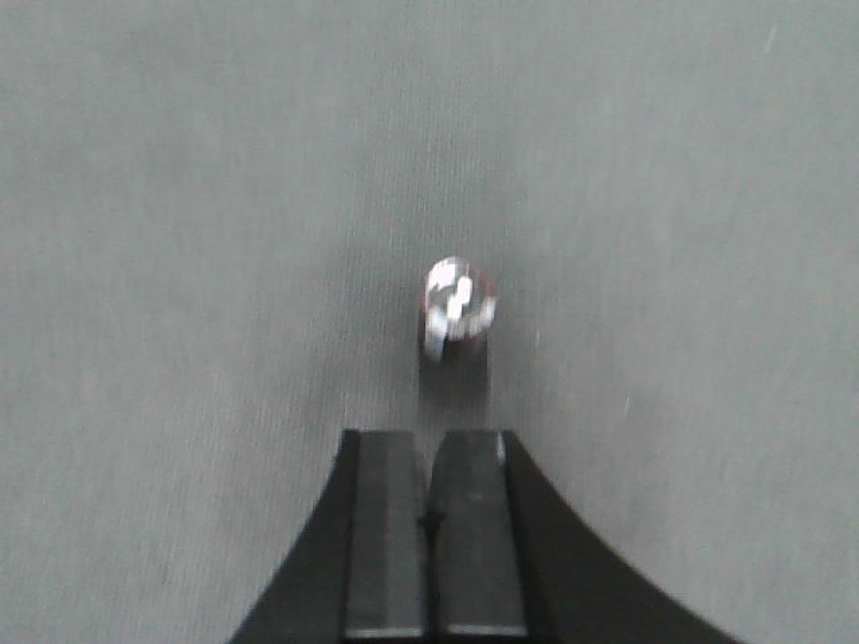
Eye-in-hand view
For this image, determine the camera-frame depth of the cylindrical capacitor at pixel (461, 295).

251 mm

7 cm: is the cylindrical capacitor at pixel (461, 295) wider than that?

No

